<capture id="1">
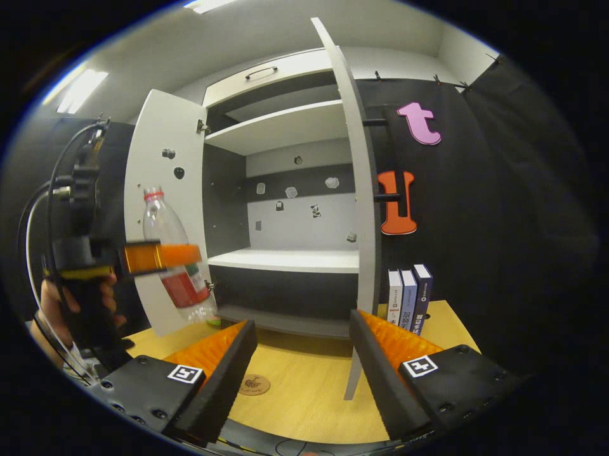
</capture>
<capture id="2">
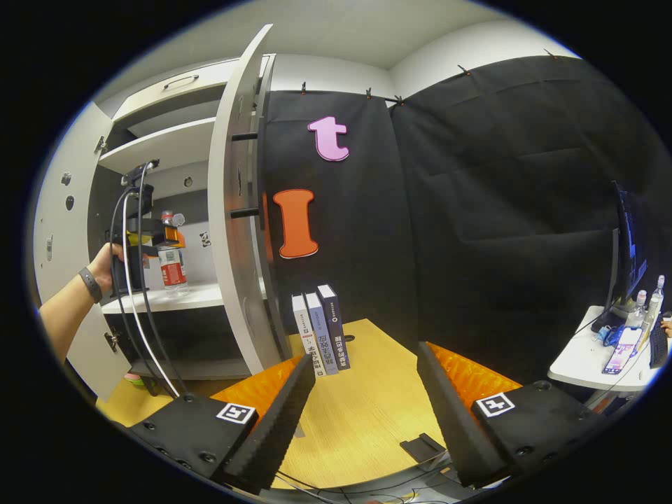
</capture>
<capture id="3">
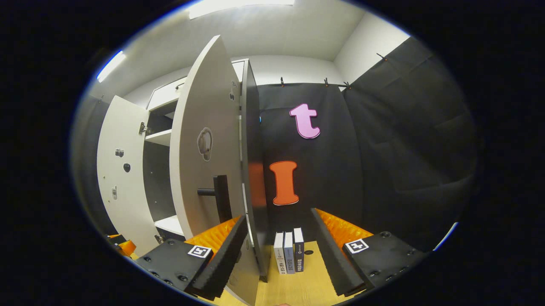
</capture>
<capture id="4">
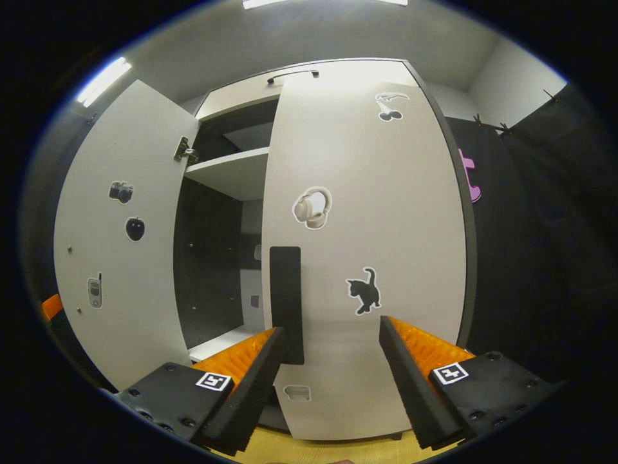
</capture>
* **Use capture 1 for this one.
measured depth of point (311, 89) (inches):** 21
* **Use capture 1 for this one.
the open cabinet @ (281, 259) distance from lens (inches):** 23
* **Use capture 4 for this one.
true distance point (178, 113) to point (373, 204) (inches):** 17
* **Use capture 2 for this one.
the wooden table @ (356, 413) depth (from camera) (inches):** 14
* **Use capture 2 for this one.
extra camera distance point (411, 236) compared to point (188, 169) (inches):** 17
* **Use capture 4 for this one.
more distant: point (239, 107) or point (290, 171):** point (239, 107)
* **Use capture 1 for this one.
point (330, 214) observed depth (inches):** 29
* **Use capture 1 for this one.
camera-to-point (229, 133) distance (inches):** 22
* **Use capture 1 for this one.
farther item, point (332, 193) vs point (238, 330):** point (332, 193)
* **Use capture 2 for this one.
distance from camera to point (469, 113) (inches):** 26
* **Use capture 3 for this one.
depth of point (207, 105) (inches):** 7
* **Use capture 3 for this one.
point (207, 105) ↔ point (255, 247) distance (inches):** 18
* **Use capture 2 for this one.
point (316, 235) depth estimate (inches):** 35
